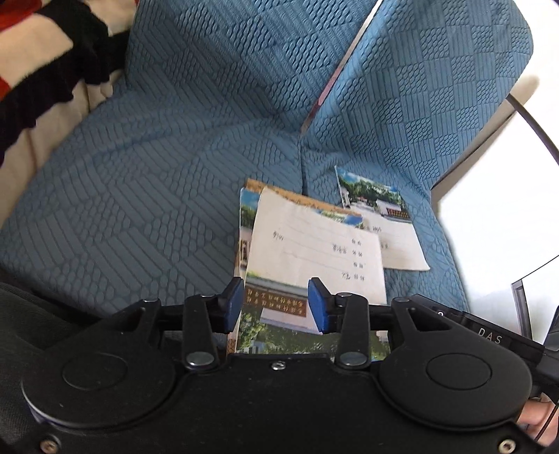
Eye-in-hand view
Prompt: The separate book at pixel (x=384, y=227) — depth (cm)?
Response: Close to 43.1 cm.

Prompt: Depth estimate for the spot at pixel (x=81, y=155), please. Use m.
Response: 0.272 m, roughly.

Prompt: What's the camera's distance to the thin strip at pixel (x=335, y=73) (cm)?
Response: Approximately 37.8 cm.

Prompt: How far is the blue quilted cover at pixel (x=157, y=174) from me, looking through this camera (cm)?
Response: Its depth is about 30.9 cm.

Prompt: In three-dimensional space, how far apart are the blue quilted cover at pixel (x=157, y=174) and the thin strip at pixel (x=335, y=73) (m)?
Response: Just about 0.319 m.

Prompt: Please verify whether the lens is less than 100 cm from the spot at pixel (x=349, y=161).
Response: yes

